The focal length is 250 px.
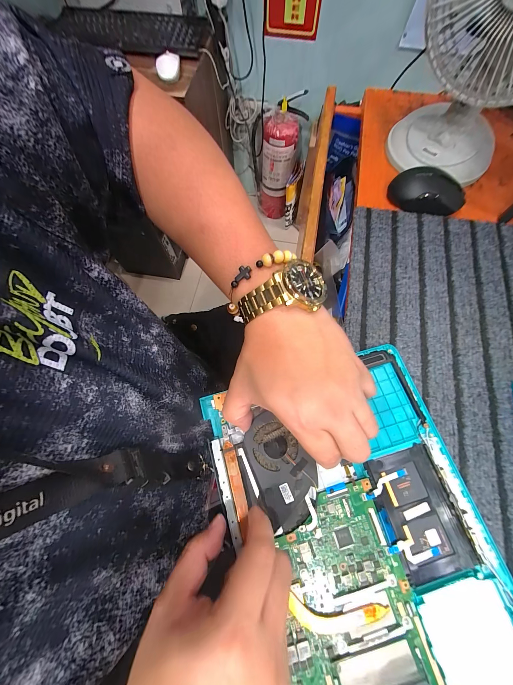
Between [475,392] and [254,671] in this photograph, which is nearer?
[254,671]

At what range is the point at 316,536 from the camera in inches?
9.02

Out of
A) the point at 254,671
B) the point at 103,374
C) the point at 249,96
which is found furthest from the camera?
the point at 249,96

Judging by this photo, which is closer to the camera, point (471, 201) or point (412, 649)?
point (412, 649)

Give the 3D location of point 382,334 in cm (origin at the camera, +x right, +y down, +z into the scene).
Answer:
(15.3, -0.9, 30.3)

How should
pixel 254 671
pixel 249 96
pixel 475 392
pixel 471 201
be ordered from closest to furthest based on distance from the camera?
pixel 254 671 < pixel 475 392 < pixel 471 201 < pixel 249 96

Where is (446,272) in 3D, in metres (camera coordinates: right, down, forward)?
(0.251, -0.093, 0.330)

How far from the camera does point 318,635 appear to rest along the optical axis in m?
0.208

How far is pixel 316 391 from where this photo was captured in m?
0.180

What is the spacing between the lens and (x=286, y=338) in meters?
0.192

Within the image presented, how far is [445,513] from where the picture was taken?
0.237 meters

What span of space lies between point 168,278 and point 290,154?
2.566 ft

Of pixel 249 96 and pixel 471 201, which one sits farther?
pixel 249 96

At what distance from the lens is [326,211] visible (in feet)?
1.603

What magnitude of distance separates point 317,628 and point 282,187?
4.665ft

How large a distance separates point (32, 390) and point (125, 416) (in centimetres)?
7.0

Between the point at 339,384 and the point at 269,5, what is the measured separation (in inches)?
72.02

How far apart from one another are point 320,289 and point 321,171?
1.013 feet

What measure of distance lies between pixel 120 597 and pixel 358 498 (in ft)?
0.729

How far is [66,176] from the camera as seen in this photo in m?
0.183

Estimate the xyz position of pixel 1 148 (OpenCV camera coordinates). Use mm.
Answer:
(-155, -117, 152)

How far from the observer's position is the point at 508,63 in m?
0.267

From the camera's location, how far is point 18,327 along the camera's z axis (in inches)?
5.61
